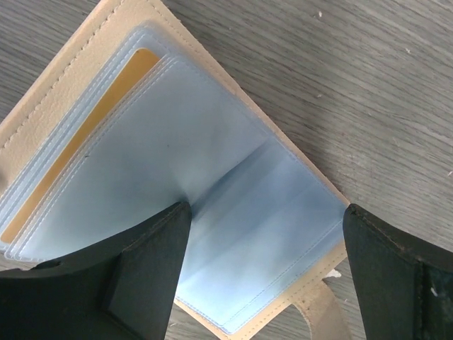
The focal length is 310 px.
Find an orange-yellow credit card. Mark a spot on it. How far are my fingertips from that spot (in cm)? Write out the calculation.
Where the fingertips would meet: pixel (264, 211), depth ≈ 14.9 cm
Orange-yellow credit card: pixel (144, 59), depth ≈ 10.0 cm
Forward = object depth − fingertip depth = 10.0 − 14.9 = -4.9 cm
Right of the fingertips ≈ -3.9 cm
Down from the fingertips ≈ -5.5 cm
Distance = √(forward² + right² + down²) = √((-4.9)² + (-3.9)² + (-5.5)²) = 8.3 cm
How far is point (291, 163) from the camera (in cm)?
14.3
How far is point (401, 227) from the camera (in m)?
0.164
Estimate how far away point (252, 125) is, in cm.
13.0
